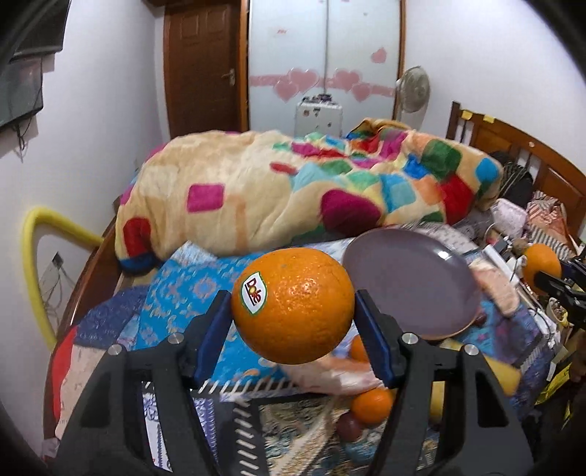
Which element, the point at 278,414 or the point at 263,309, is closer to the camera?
the point at 263,309

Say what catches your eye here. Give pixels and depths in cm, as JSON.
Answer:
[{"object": "small orange", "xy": [372, 405], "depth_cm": 12.8}, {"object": "plate", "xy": [410, 282], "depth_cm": 25.9}]

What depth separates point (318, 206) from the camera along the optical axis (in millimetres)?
471

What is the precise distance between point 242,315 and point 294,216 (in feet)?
1.241

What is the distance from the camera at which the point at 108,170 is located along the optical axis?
115.3 cm

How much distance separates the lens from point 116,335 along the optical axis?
275mm

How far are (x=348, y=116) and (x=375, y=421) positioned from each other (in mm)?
2226

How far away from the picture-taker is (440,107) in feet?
4.392

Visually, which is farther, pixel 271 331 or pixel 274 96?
pixel 274 96

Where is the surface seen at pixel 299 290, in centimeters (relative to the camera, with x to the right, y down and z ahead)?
(0.3, 2.4, 9.6)

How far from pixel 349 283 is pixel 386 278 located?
17.8cm

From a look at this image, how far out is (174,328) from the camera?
0.208 metres

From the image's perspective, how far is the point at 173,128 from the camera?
2147 millimetres

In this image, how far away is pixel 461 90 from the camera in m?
1.054

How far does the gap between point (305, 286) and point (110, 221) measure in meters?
1.717

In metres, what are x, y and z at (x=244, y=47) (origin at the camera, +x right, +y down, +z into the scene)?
(-0.412, -1.562, 1.345)

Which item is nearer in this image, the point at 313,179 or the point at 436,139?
the point at 313,179

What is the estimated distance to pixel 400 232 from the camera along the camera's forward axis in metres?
0.322
